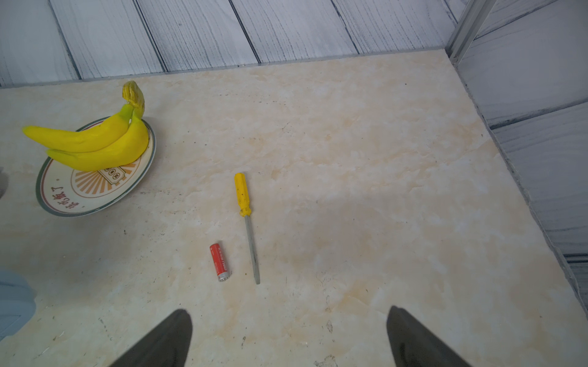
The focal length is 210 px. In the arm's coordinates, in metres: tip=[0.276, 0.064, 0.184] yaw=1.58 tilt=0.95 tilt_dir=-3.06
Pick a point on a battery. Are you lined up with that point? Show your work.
Battery: at (218, 262)
Going straight down, the gripper lands at: (305, 311)
Offset right in the picture ≈ -0.112 m
Offset up in the picture ≈ 0.052 m
Picture right, in the arm's axes = (cos(yaw), sin(yaw)) = (cos(1.58), sin(1.58)) = (-0.009, 1.000)
Picture up, in the arm's axes = (-sin(yaw), cos(yaw)) = (-1.000, -0.009)
Move = offset right * picture right + offset up * picture up = -0.112 * (-0.009, 1.000) + 0.052 * (-1.000, -0.009) = (-0.051, -0.112) m
Goal = tip + move = (0.276, 0.064) + (-0.051, -0.112) = (0.225, -0.048) m
Length of the move = sqrt((-0.051)^2 + (-0.112)^2) = 0.123 m
Lined up (within 0.02 m)? 0.123 >= 0.02, so no
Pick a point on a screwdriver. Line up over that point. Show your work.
Screwdriver: at (244, 193)
Going straight down, the gripper lands at: (305, 311)
Offset right in the picture ≈ -0.088 m
Offset up in the picture ≈ 0.146 m
Picture right, in the arm's axes = (cos(yaw), sin(yaw)) = (cos(1.58), sin(1.58)) = (-0.009, 1.000)
Picture up, in the arm's axes = (-sin(yaw), cos(yaw)) = (-1.000, -0.009)
Move = offset right * picture right + offset up * picture up = -0.088 * (-0.009, 1.000) + 0.146 * (-1.000, -0.009) = (-0.145, -0.089) m
Goal = tip + move = (0.276, 0.064) + (-0.145, -0.089) = (0.131, -0.025) m
Length of the move = sqrt((-0.145)^2 + (-0.089)^2) = 0.170 m
Lined up already (within 0.02 m)? 0.170 >= 0.02, so no
